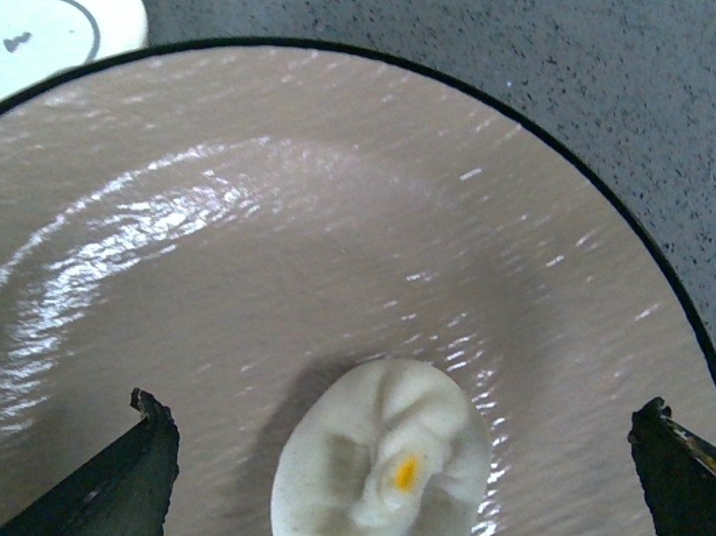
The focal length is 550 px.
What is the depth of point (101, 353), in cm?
13.9
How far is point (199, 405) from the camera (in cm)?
14.1
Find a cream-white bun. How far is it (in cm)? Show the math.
Position in the image: (383, 468)
Endpoints: (283, 453), (470, 524)
Apparent span = sqrt((470 - 283)^2 + (524 - 453)^2) = 200 px
True span: about 4.7 cm
Distance = focal length * true span / apparent span = 550 * 4.7 / 200 = 12.9 cm
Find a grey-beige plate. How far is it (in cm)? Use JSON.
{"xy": [210, 227], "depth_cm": 15.3}
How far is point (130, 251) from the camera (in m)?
0.146
